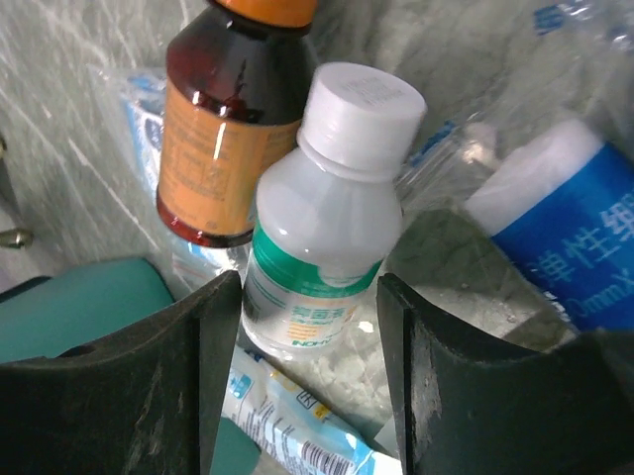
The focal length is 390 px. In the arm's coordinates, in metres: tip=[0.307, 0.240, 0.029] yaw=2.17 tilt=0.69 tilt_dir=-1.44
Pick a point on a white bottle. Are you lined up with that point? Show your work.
White bottle: at (329, 225)
Going straight down, the gripper lands at: (316, 278)
Gap right in the image ≈ 0.021 m
Gap up in the image ≈ 0.043 m
Image right, in the arm's axes = (cos(yaw), sin(yaw)) = (cos(2.17), sin(2.17)) = (-0.564, 0.826)
Image up, in the arm's axes = (-sin(yaw), cos(yaw)) = (-0.826, -0.564)
Move = gap right × image right + gap up × image up = 0.021 × (-0.564, 0.826) + 0.043 × (-0.826, -0.564) = (-0.047, -0.007) m
Goal = tip + move = (0.307, 0.240) + (-0.047, -0.007) = (0.260, 0.233) m
Distance to move = √((-0.047)² + (-0.007)²) = 0.048 m
Lined up (within 0.02 m)? 0.048 ≥ 0.02, so no
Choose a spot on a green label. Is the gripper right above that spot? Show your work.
Green label: at (293, 274)
Going straight down, the gripper lands at: (316, 278)
Gap right in the image ≈ 0.013 m (measured parallel to the ground, though from here the point appears left of the landing spot)
Gap up in the image ≈ 0.026 m
Image right, in the arm's axes = (cos(yaw), sin(yaw)) = (cos(2.17), sin(2.17)) = (-0.564, 0.826)
Image up, in the arm's axes = (-sin(yaw), cos(yaw)) = (-0.826, -0.564)
Move = gap right × image right + gap up × image up = 0.013 × (-0.564, 0.826) + 0.026 × (-0.826, -0.564) = (-0.029, -0.004) m
Goal = tip + move = (0.307, 0.240) + (-0.029, -0.004) = (0.278, 0.236) m
Distance to move = √((-0.029)² + (-0.004)²) = 0.029 m
Lined up (within 0.02 m)? 0.029 ≥ 0.02, so no
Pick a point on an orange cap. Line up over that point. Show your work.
Orange cap: at (282, 19)
Going straight down, the gripper lands at: (316, 278)
Gap right in the image ≈ -0.004 m
Gap up in the image ≈ 0.088 m
Image right, in the arm's axes = (cos(yaw), sin(yaw)) = (cos(2.17), sin(2.17)) = (-0.564, 0.826)
Image up, in the arm's axes = (-sin(yaw), cos(yaw)) = (-0.826, -0.564)
Move = gap right × image right + gap up × image up = -0.004 × (-0.564, 0.826) + 0.088 × (-0.826, -0.564) = (-0.070, -0.053) m
Goal = tip + move = (0.307, 0.240) + (-0.070, -0.053) = (0.237, 0.187) m
Distance to move = √((-0.070)² + (-0.053)²) = 0.088 m
Already lined up (within 0.02 m)? 0.088 ≥ 0.02, so no
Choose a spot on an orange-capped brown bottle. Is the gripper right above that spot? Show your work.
Orange-capped brown bottle: at (241, 66)
Going straight down, the gripper lands at: (316, 278)
Gap right in the image ≈ -0.012 m
Gap up in the image ≈ 0.077 m
Image right, in the arm's axes = (cos(yaw), sin(yaw)) = (cos(2.17), sin(2.17)) = (-0.564, 0.826)
Image up, in the arm's axes = (-sin(yaw), cos(yaw)) = (-0.826, -0.564)
Move = gap right × image right + gap up × image up = -0.012 × (-0.564, 0.826) + 0.077 × (-0.826, -0.564) = (-0.057, -0.053) m
Goal = tip + move = (0.307, 0.240) + (-0.057, -0.053) = (0.250, 0.187) m
Distance to move = √((-0.057)² + (-0.053)²) = 0.078 m
Lined up (within 0.02 m)? 0.078 ≥ 0.02, so no
